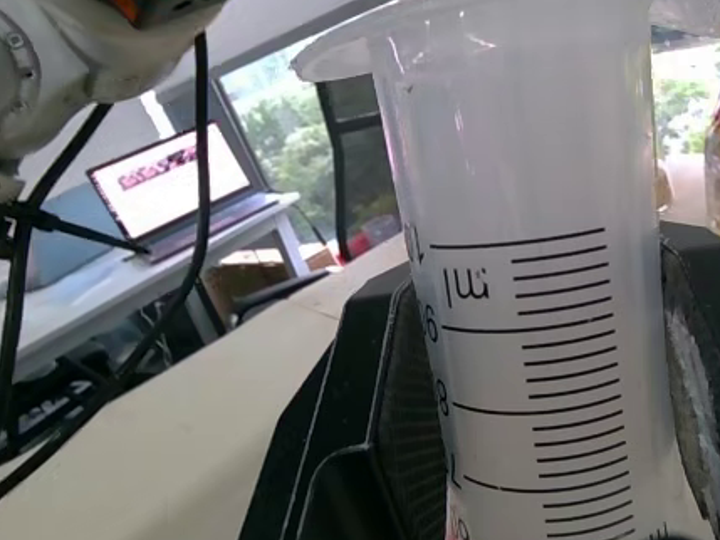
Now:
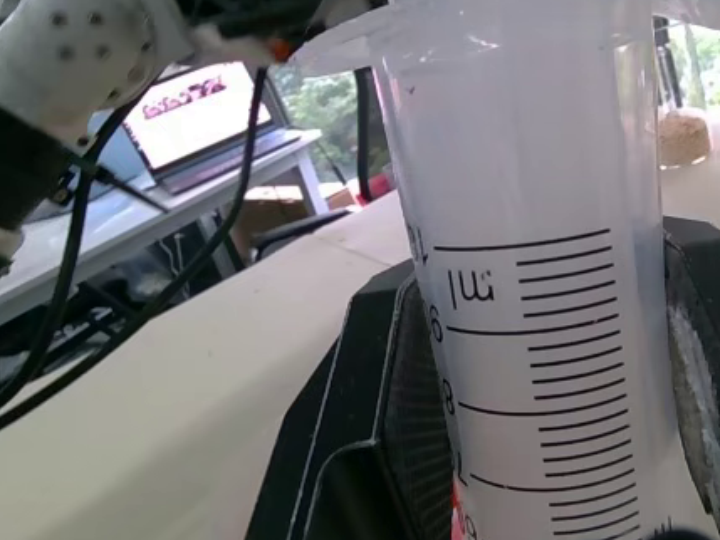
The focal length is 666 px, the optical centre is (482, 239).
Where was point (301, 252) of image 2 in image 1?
[278, 317]
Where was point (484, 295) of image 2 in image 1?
moved
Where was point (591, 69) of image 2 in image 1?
moved
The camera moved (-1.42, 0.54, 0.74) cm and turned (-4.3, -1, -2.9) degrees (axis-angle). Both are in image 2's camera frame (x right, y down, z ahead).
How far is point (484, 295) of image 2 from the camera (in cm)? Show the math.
In image 1: it moved, so can't triangulate
Depth ≈ 7.7 cm
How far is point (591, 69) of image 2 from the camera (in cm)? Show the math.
In image 1: it moved, so can't triangulate
Depth ≈ 7.2 cm
